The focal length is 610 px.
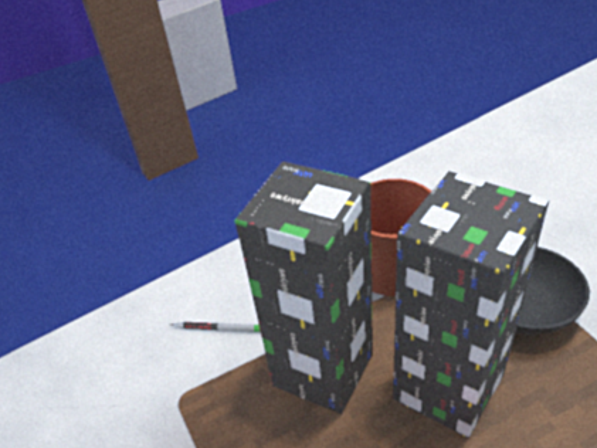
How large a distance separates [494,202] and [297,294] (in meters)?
0.146

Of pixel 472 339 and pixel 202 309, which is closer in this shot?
pixel 472 339

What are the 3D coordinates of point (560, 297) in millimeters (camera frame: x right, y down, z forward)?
(247, 69, 587)

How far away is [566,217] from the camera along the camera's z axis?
0.678 metres

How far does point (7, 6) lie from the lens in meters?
2.272

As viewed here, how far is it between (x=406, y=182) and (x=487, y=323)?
0.803ft

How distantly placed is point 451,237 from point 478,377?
0.390ft

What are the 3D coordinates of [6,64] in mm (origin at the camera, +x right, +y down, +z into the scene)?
(-1148, -626, 2386)

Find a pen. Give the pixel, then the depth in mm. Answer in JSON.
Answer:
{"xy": [219, 326], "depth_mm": 601}

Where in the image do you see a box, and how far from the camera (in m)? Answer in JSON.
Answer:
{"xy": [311, 280], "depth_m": 0.415}

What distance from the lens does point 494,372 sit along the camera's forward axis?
48.0 centimetres

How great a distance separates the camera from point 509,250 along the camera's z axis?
14.77 inches

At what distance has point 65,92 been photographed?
231.1 centimetres

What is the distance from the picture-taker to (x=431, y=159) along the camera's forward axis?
775 millimetres

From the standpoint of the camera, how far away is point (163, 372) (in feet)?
1.888

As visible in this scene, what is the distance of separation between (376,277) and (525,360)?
0.153 meters

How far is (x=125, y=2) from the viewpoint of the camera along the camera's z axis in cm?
153.0
